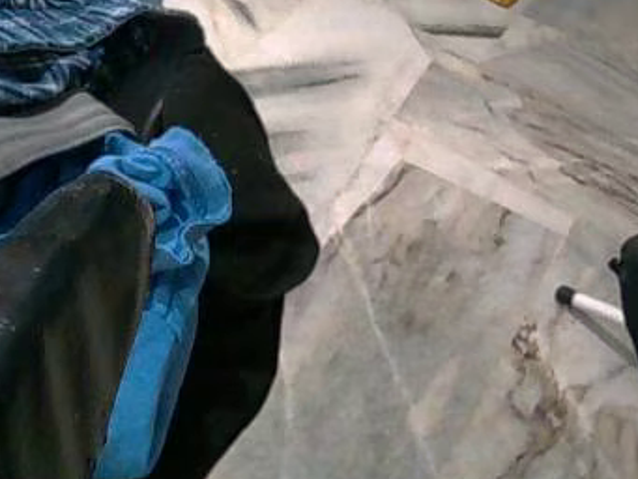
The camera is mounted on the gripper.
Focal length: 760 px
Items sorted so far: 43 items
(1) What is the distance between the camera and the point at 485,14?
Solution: 160.2 cm.
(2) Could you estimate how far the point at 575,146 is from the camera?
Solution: 136.5 cm.
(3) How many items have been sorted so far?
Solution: So far, 43 items have been sorted.
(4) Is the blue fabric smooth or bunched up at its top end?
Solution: Bunched up and wrinkled
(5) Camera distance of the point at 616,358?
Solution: 106.3 cm.
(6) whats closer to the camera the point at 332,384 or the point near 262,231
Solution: The point near 262,231.
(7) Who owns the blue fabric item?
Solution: Can't tell from the photo
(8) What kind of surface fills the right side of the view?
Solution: A marble-look tiled floor
